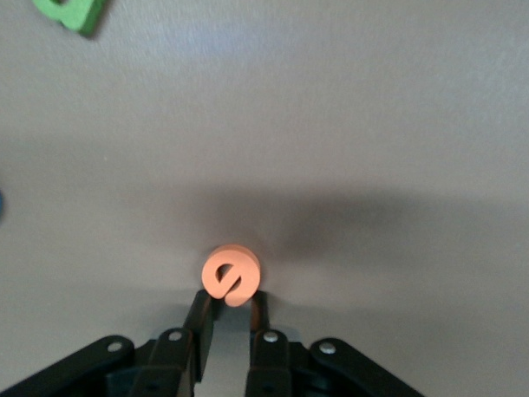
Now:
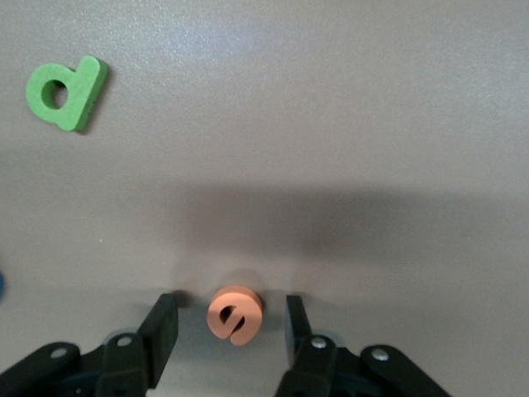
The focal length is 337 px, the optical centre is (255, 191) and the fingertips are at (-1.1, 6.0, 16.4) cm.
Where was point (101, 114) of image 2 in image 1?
[109, 22]
